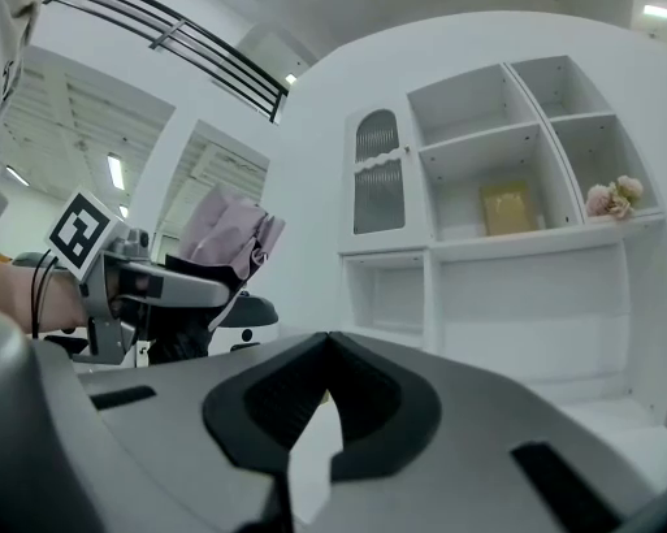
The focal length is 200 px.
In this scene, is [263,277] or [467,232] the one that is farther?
[263,277]

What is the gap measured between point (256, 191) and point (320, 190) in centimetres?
225.6

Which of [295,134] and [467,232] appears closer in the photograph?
[467,232]

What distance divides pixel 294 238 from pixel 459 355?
1.077 meters

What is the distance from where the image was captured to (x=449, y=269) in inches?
26.09

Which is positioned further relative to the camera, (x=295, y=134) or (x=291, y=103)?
(x=291, y=103)

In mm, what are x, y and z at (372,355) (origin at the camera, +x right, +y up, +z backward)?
(18, -41, -87)

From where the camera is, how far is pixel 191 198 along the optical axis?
3180mm

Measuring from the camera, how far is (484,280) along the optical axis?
58.2cm

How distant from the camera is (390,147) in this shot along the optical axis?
59.0cm

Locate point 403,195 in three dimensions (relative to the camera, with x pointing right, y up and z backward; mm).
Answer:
(211, 207, -543)

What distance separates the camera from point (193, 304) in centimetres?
16.3

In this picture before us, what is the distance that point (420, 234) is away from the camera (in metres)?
0.498

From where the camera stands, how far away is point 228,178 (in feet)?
8.414

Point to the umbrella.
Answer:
(225, 233)

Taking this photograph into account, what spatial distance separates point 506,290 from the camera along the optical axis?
53.2 cm

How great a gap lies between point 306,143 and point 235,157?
1.271 metres

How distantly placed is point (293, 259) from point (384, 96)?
3.897 feet
